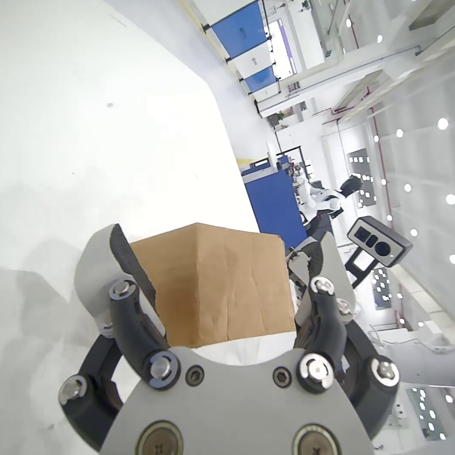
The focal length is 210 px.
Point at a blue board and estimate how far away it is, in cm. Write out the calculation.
Pixel: (241, 30)
Endpoints: (221, 42), (262, 20)
Apparent size = √((262 - 221)² + (42 - 20)²) = 47 px
True size ≈ 86.4 cm
Distance from the camera = focal length · true size / apparent size = 210 · 86.4 / 47 = 386.0 cm
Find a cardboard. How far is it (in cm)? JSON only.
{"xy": [194, 266], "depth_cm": 15.0}
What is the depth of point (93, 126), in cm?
18.0
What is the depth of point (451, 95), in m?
5.163
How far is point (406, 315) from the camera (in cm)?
822.0
